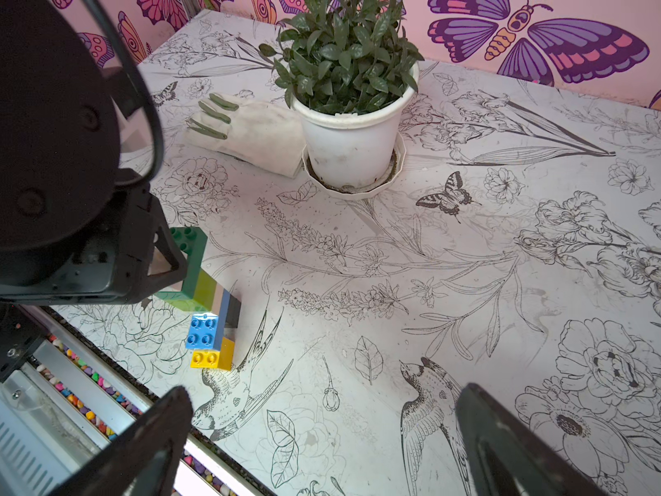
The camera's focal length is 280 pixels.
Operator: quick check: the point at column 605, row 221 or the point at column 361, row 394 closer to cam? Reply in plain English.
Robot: Pretty sure it's the point at column 361, row 394.
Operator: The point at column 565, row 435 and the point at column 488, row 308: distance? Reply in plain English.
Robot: It comes to 5.1 inches.
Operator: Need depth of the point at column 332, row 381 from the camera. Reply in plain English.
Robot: 12.9 inches or so.
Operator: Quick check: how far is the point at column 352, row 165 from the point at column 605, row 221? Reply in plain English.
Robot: Roughly 14.0 inches in a straight line.
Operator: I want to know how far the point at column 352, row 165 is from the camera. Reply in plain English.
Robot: I'd estimate 15.2 inches.
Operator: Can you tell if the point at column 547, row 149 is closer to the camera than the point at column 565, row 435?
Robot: no
